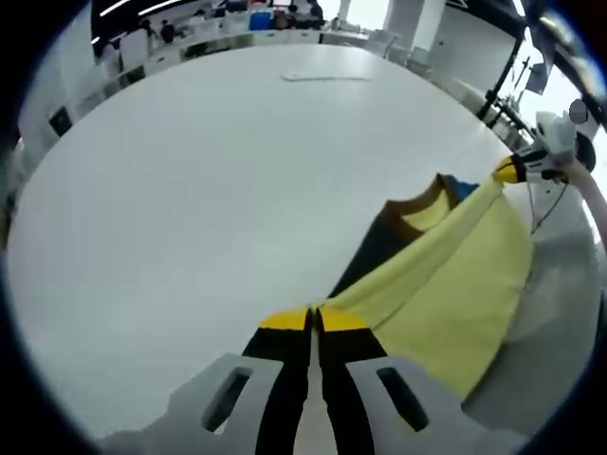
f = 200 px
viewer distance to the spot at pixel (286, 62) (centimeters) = 47.3
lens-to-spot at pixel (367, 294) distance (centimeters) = 13.2
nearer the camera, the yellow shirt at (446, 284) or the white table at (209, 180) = yellow shirt
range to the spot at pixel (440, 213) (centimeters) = 20.6
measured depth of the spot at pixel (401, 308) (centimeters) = 13.8
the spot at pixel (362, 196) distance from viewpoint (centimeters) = 20.5
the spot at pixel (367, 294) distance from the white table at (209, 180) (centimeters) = 19.0
